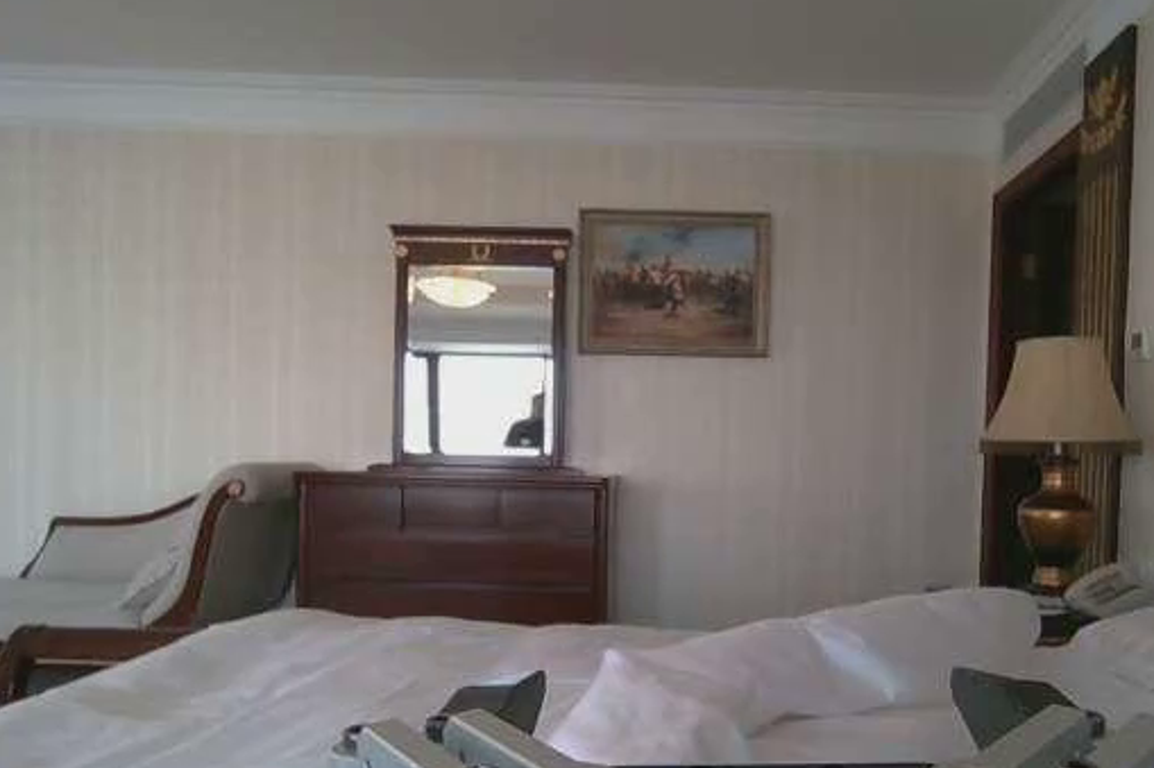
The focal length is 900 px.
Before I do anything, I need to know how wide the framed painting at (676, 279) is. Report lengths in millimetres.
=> 784
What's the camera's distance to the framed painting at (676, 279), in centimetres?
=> 372.7
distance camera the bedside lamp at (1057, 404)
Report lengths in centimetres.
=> 241.3
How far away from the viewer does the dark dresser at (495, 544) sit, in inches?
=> 129.0
